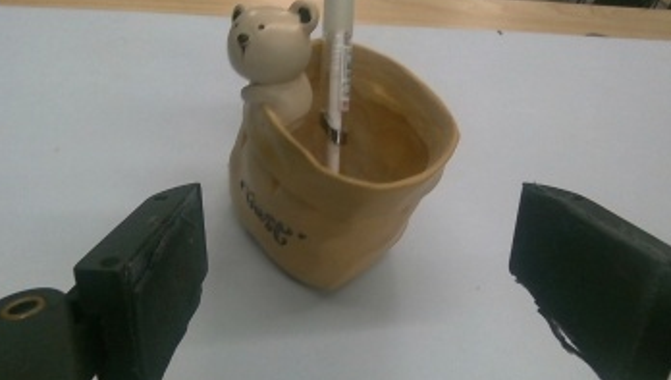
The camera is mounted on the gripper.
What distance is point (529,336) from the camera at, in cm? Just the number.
19.4

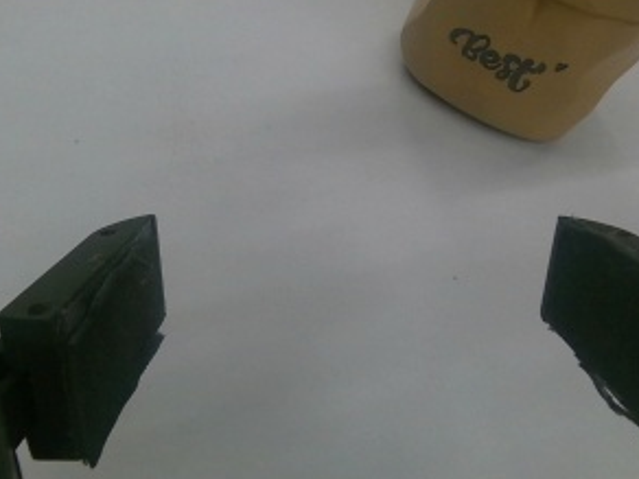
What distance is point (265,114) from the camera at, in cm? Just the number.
18.5

